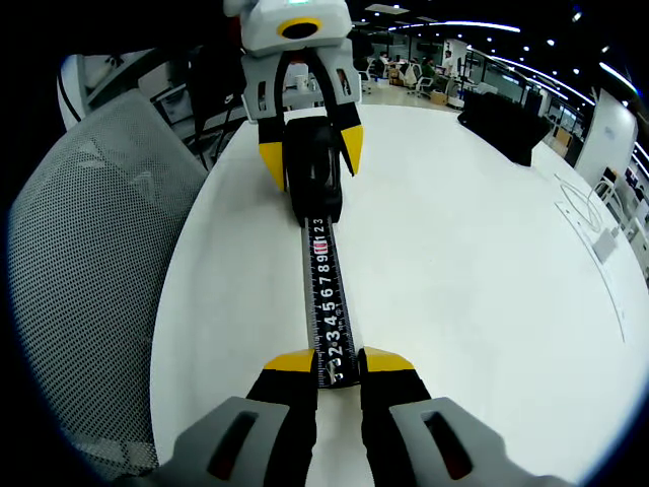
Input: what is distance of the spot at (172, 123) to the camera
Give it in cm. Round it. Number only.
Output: 90
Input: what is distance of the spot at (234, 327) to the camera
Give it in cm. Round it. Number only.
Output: 14
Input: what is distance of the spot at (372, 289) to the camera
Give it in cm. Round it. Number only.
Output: 15
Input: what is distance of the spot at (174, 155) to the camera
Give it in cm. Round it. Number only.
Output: 23
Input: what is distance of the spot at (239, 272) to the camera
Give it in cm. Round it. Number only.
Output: 17
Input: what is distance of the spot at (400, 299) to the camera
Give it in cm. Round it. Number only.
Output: 15
